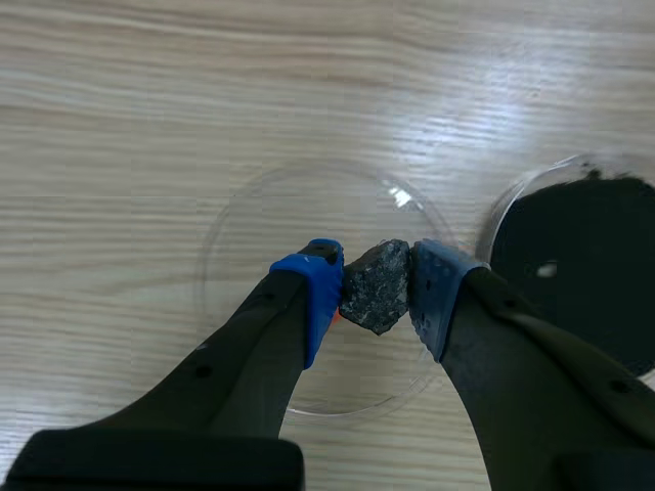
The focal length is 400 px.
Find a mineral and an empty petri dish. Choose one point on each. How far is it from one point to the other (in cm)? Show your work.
Mineral: pixel (376, 289), depth ≈ 13.9 cm
Empty petri dish: pixel (247, 219), depth ≈ 15.2 cm
Gap across the image ≈ 5.3 cm
Depth gap = 15.2 − 13.9 = 1.3 cm
Straight-line distance = √(gap across the image² + depth gap²) = √(5.3² + 1.3²) = 5.5 cm
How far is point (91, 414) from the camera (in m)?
0.146
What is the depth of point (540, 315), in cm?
9.3
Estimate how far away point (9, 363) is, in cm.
14.5
